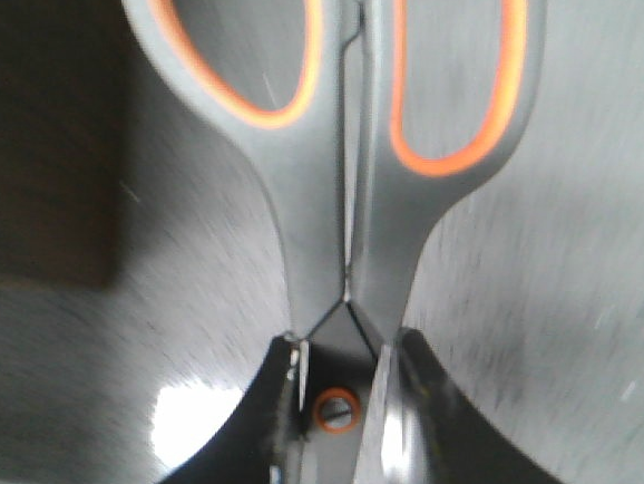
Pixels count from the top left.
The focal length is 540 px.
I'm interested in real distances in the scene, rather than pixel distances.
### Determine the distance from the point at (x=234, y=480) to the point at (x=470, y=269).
approx. 25.3 centimetres

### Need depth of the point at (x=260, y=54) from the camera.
approx. 32.4 centimetres

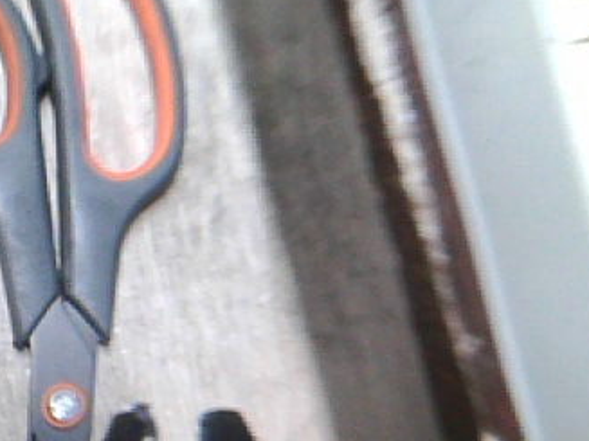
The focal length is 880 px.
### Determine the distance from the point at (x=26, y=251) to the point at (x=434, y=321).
approx. 9.5 centimetres

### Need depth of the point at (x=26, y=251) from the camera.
approx. 19.9 centimetres

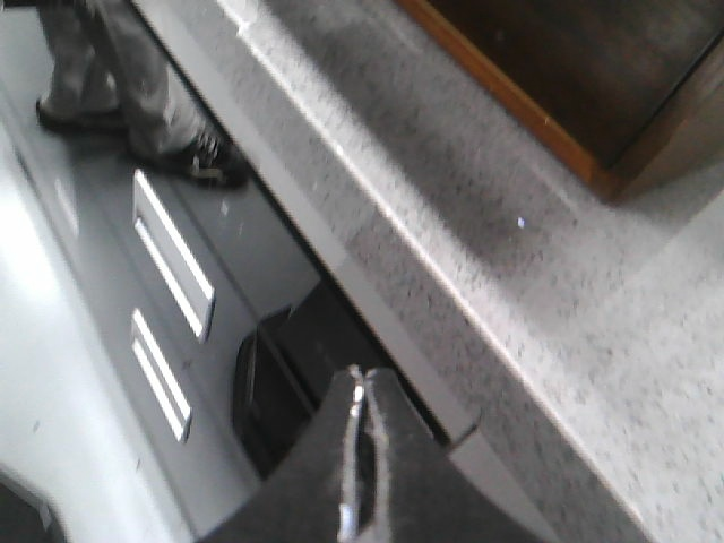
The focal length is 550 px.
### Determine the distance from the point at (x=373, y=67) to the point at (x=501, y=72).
approx. 7.3 centimetres

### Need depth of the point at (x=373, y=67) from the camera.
approx. 30.7 centimetres

